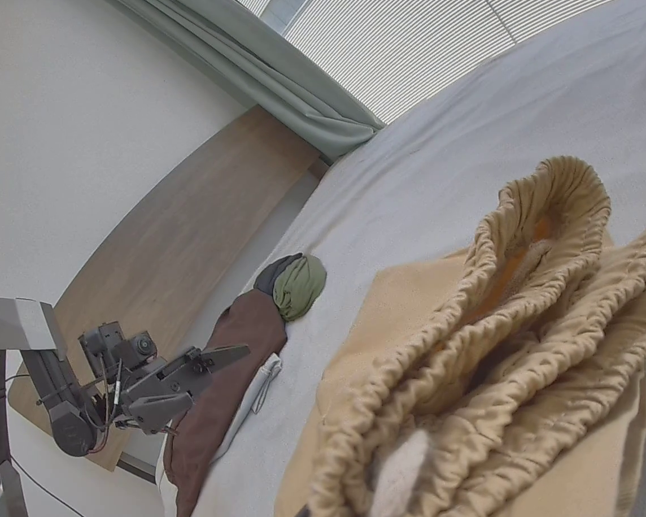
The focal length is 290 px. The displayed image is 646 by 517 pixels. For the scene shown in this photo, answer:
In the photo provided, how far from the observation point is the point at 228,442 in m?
0.376

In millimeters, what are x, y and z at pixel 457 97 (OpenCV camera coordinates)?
(327, -434, 681)

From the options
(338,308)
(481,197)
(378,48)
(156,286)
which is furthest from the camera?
(378,48)

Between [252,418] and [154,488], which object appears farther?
[154,488]

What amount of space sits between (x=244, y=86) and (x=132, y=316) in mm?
1008

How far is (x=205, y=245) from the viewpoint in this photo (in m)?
1.039

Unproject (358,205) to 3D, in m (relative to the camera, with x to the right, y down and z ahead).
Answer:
(0.072, -0.110, 0.607)

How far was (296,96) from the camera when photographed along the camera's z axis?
4.028ft

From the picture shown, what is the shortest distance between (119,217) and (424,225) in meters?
1.038

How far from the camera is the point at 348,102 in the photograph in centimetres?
121.4

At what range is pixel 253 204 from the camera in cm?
119.2

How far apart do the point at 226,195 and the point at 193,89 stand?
60.4cm

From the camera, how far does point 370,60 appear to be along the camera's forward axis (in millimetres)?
1100

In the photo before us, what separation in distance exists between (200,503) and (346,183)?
80.2cm

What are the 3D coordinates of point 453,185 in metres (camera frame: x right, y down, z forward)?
(0.162, -0.098, 0.350)

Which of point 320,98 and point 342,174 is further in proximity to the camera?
point 320,98

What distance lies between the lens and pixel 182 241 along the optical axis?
1004 millimetres

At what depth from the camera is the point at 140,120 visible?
1.103m

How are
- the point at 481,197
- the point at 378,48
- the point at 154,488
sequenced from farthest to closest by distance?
1. the point at 378,48
2. the point at 154,488
3. the point at 481,197

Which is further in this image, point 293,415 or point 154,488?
point 154,488

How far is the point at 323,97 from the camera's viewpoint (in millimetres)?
1219

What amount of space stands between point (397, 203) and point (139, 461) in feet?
3.242

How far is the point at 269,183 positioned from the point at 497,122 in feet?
3.293
